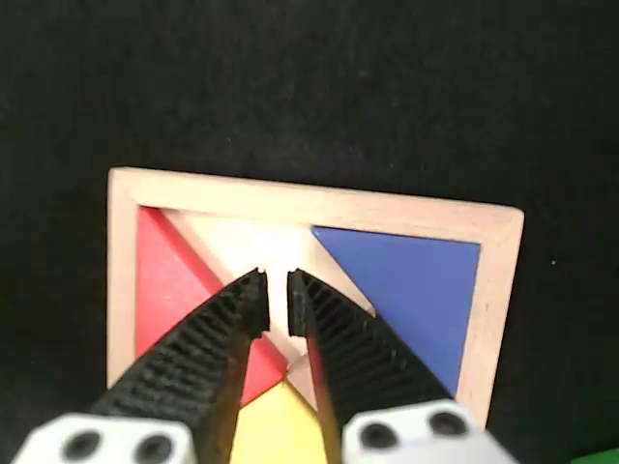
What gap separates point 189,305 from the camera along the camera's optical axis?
0.474 ft

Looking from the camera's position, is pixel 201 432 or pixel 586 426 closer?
pixel 201 432

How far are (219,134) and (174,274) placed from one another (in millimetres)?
48

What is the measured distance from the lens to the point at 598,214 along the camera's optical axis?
12.5 cm

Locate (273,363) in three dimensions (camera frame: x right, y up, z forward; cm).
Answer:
(-1.6, -4.4, 14.5)

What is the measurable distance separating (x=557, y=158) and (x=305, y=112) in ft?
0.242

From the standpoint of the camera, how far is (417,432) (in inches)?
2.98

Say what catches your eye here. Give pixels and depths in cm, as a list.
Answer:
- blue triangle (418,281): 13.3 cm

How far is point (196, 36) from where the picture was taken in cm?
13.3

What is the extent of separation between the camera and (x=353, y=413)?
8.1 cm

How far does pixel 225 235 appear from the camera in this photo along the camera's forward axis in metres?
0.143

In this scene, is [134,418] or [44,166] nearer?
[134,418]

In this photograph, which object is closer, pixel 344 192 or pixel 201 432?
pixel 201 432

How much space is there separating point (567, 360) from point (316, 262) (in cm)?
8.2

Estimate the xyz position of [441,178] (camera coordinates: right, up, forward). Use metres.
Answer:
(0.036, 0.016, 0.129)

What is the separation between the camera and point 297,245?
14.0 cm

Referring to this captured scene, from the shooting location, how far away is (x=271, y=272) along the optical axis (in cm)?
14.3
